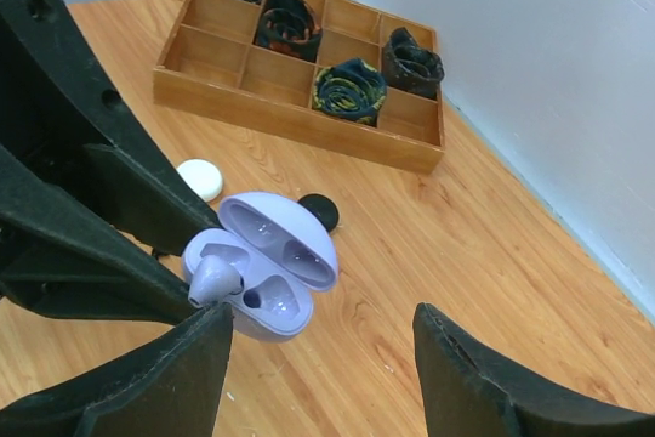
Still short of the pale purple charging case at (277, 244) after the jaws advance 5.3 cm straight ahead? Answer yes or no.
no
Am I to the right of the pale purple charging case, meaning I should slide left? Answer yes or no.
yes
